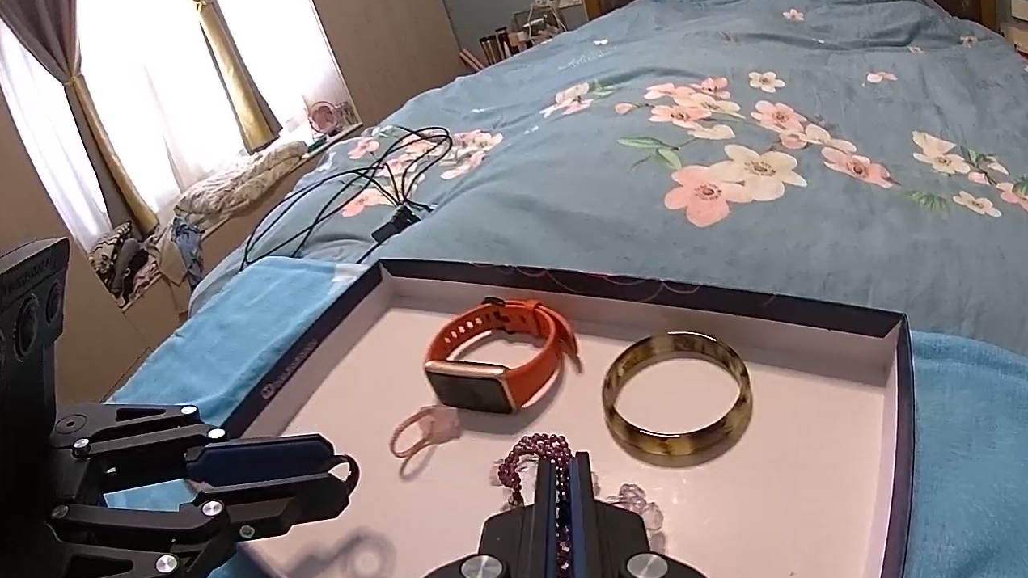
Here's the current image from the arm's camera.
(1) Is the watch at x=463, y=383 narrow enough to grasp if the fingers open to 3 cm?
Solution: No.
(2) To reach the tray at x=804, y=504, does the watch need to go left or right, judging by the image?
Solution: Right.
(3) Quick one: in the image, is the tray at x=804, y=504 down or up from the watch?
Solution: Down.
